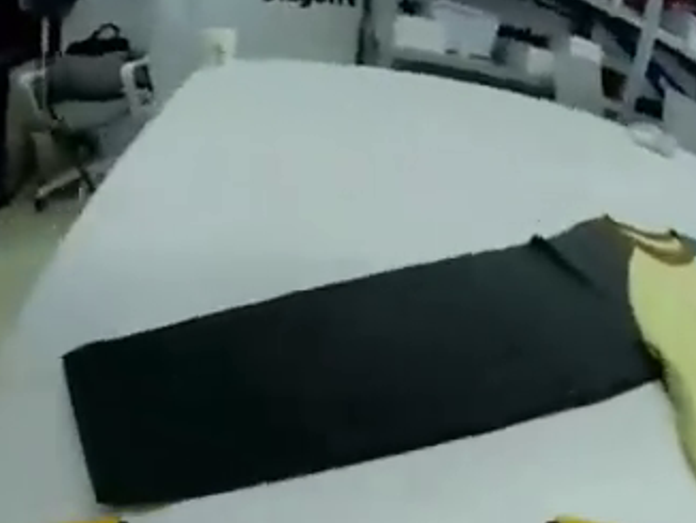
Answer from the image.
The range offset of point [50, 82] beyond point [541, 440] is 1.42 m.
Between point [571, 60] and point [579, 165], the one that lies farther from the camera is point [571, 60].
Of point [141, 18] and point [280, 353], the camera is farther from point [141, 18].
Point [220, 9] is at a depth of 2.17 m.
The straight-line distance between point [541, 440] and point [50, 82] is 2.21 m.
